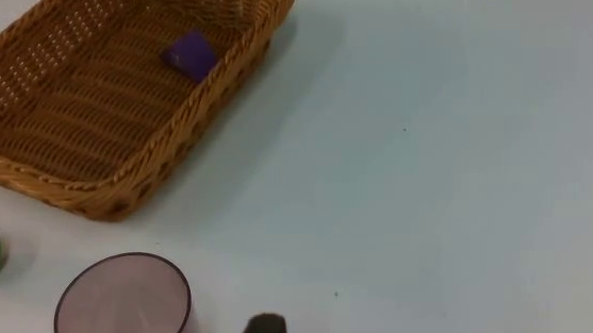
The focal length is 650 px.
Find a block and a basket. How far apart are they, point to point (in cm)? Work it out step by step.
Block: pixel (191, 54), depth ~ 57.6 cm
Basket: pixel (93, 197), depth ~ 43.3 cm
Offset in the image plane ~ 12.9 cm
Depth offset = 57.6 - 43.3 = 14.3 cm
Distance = sqrt(offset in the image plane**2 + depth offset**2) = sqrt(12.9**2 + 14.3**2) = 19.3 cm
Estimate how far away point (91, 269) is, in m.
0.346
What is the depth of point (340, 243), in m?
0.478
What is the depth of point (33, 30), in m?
0.559
